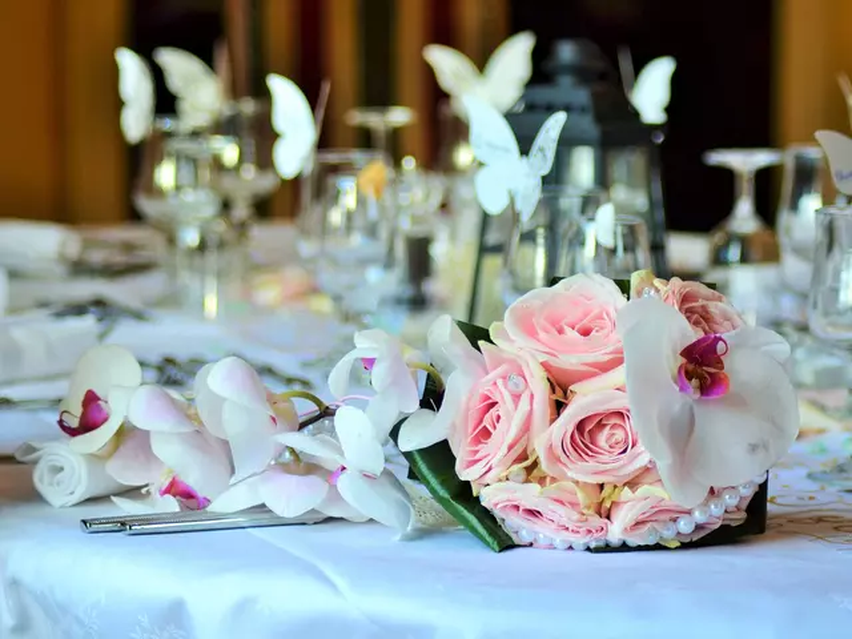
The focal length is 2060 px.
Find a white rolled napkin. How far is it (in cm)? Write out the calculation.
Location: (67, 474)
Edges: (15, 453), (124, 491)
Apparent size = sqrt((124 - 15)^2 + (491 - 453)^2) = 115 px
Actual size: about 7.0 cm
Depth = focal length * actual size / apparent size = 2060 * 7.0 / 115 = 125.4 cm
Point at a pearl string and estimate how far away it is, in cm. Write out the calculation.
Location: (655, 531)
Edges: (522, 542), (764, 481)
Apparent size = sqrt((764 - 522)^2 + (542 - 481)^2) = 250 px
Actual size: about 14.0 cm
Depth = focal length * actual size / apparent size = 2060 * 14.0 / 250 = 115.4 cm
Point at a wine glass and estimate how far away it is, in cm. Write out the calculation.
Location: (245, 159)
Edges: (242, 233), (248, 97)
Apparent size = sqrt((248 - 242)^2 + (233 - 97)^2) = 136 px
Actual size: about 15.6 cm
Depth = focal length * actual size / apparent size = 2060 * 15.6 / 136 = 236.3 cm
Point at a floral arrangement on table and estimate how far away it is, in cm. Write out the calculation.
Location: (475, 426)
Edges: (28, 458), (795, 410)
Apparent size = sqrt((795 - 28)^2 + (458 - 410)^2) = 769 px
Actual size: about 43.3 cm
Depth = focal length * actual size / apparent size = 2060 * 43.3 / 769 = 116.0 cm
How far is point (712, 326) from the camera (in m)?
1.154
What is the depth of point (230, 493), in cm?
118.7
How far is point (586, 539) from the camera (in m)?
1.152
